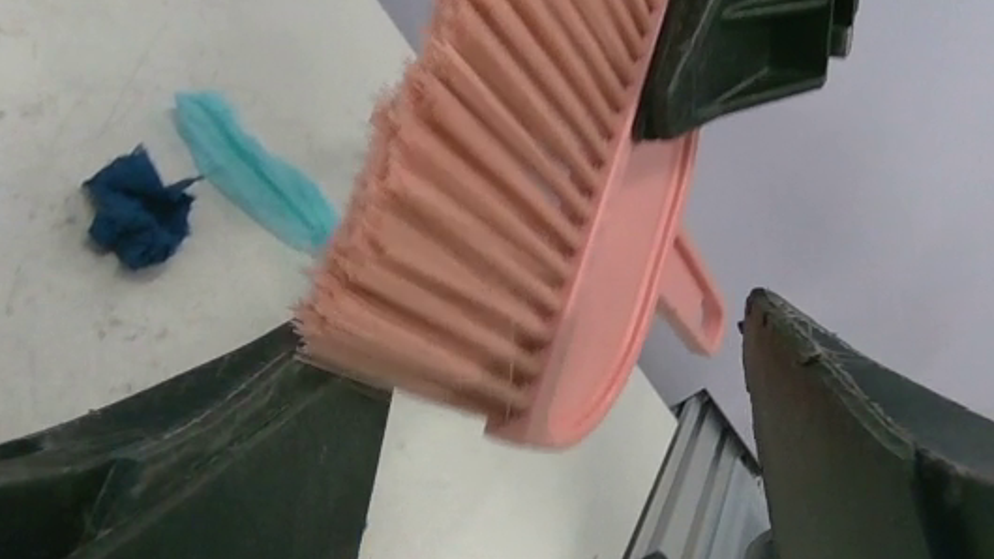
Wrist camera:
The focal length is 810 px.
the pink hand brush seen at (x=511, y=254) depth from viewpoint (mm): 135
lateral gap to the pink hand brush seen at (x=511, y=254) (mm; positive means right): -8
